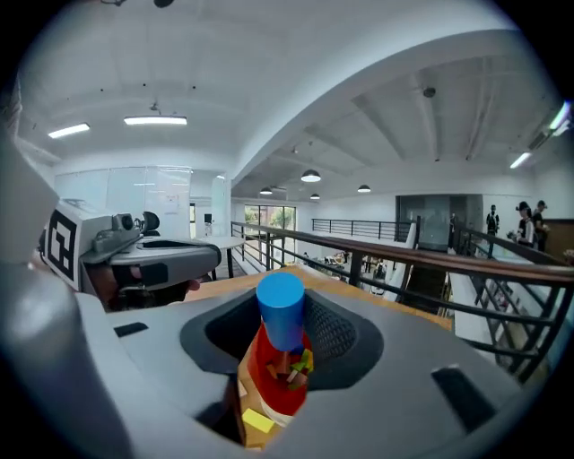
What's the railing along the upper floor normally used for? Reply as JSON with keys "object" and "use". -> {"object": "railing", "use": "keeping people from falling off the edge"}
Is it the point at x=199, y=216 or the cylinder at x=281, y=309 that's farther from the camera? -> The point at x=199, y=216
Depth ordering question: the point at x=309, y=151 in front of the point at x=248, y=166 relative to the camera? -> Nope
Checking: how far is the point at x=192, y=144 from my camera right now? Roughly is fine. Don't use digits. -> Nine feet
How far into the scene is the point at x=369, y=112, counting from the camera? Roughly is fine. Don't use digits. -> Eight feet
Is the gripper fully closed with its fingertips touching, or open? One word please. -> Open
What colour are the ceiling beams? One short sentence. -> The ceiling beams are white.
